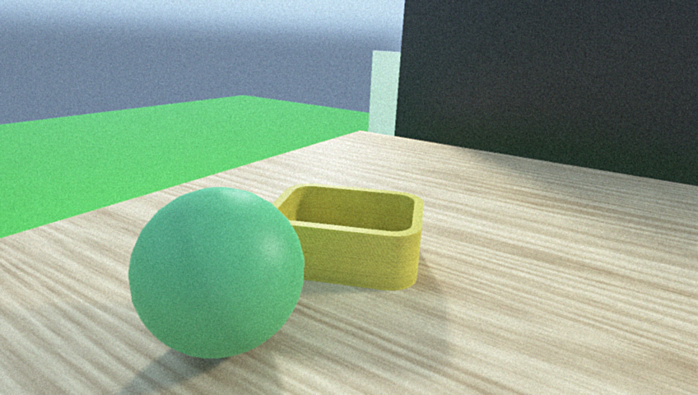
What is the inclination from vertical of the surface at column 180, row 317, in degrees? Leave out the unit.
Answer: 0
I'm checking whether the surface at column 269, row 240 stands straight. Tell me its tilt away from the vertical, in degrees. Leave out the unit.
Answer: 40
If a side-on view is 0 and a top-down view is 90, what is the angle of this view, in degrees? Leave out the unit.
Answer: 20
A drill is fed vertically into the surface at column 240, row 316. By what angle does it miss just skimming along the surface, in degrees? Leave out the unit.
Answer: 0
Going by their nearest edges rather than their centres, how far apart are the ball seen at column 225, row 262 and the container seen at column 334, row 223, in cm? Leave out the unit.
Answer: 2.5
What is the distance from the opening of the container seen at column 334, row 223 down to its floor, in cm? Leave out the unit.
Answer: 2.9
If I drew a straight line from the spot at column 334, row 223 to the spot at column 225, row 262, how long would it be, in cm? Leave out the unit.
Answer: 16.8
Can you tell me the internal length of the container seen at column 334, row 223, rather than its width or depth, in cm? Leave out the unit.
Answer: 8.4
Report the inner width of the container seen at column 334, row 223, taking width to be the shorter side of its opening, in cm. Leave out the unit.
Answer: 6.5
